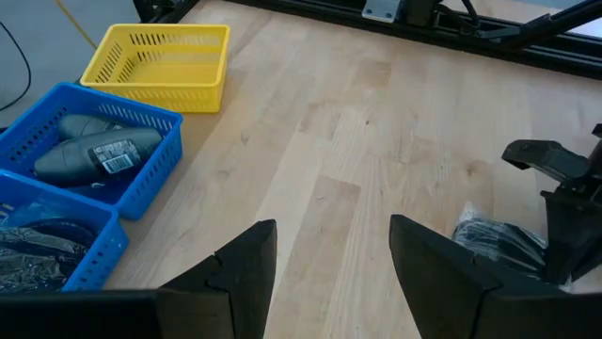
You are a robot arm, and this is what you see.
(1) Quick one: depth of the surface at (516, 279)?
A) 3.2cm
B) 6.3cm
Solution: B) 6.3cm
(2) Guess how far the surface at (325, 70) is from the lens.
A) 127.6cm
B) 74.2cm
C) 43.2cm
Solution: C) 43.2cm
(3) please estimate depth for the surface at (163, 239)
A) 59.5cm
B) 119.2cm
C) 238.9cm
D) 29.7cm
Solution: D) 29.7cm
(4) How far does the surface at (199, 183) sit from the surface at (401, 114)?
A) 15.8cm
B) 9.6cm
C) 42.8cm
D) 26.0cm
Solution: D) 26.0cm
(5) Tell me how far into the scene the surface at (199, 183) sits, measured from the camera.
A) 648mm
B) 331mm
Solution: B) 331mm
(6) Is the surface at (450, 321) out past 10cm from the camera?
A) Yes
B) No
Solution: B) No
